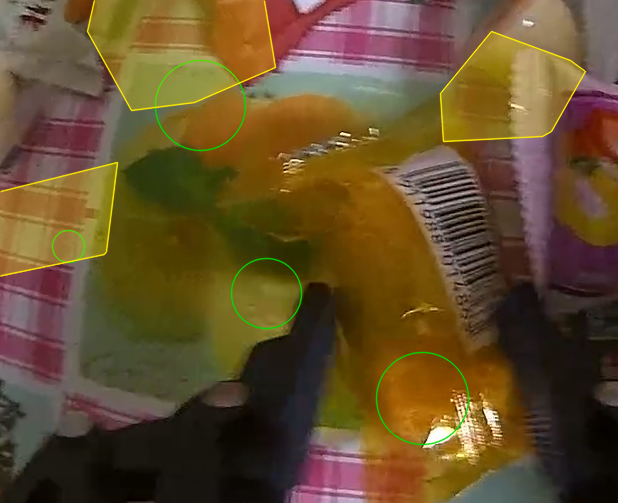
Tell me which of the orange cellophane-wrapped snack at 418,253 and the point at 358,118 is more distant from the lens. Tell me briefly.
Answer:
The point at 358,118, I'd say.
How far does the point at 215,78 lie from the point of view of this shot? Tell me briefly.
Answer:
About 7 inches.
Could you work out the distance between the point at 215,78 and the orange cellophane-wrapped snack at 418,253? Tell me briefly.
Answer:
They're about 4 inches apart.
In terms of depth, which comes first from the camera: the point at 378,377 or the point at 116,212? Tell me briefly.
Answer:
The nearer one is the point at 378,377.
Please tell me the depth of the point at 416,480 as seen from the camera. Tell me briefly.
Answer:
I'd say 5 inches.
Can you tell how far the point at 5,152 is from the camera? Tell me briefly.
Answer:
It's 7 inches away.
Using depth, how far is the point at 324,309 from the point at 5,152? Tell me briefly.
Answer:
I get 6 inches.
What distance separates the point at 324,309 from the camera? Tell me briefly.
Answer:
The camera is 4 inches from the point at 324,309.
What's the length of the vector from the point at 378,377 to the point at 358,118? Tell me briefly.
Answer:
Estimated: 3 inches.
